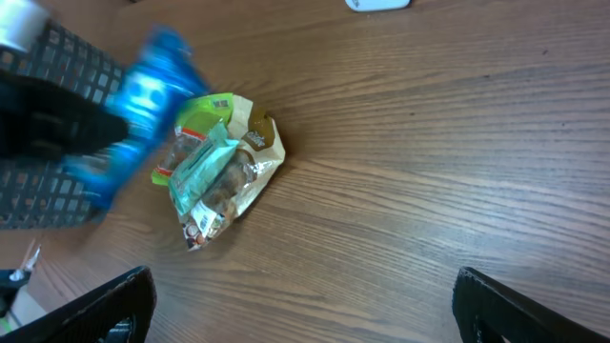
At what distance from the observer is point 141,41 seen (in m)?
0.770

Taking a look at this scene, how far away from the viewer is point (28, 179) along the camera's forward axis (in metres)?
0.529

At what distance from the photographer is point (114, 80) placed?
0.617m

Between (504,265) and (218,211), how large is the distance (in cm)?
33.6

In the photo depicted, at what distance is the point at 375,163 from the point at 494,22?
0.201 m

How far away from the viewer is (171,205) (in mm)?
558

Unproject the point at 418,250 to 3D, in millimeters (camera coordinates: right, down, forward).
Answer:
(123, 84, 324)

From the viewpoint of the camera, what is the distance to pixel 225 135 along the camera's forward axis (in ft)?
1.485

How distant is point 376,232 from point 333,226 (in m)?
0.055

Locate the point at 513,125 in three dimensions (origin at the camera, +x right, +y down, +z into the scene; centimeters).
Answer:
(20.9, -4.4, 30.4)

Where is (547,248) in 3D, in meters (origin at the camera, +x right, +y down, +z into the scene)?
(0.216, 0.069, 0.269)

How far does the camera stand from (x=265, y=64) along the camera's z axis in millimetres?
512

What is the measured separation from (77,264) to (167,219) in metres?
0.319

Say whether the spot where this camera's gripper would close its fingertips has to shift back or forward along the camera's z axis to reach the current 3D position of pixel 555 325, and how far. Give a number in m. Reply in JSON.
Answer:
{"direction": "back", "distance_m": 0.034}

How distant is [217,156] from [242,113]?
0.293 feet

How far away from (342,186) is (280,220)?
101mm

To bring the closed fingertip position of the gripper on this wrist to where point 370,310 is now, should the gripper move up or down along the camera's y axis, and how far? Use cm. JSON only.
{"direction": "down", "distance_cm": 11.8}

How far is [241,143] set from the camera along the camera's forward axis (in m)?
0.448

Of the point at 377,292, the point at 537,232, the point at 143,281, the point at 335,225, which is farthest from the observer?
the point at 335,225

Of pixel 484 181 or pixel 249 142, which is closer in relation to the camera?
pixel 484 181

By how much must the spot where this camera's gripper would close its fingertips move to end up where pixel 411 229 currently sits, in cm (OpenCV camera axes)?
(11.8, 2.9, 23.8)

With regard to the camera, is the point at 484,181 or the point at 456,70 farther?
the point at 456,70

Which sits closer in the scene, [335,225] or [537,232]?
[537,232]

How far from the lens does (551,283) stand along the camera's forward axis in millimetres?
262

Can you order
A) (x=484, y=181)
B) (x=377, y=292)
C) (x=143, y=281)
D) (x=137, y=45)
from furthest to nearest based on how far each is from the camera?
(x=137, y=45) > (x=377, y=292) > (x=484, y=181) > (x=143, y=281)

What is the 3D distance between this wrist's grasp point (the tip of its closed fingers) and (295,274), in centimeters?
31.4

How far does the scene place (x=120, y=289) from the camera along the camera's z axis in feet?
0.255
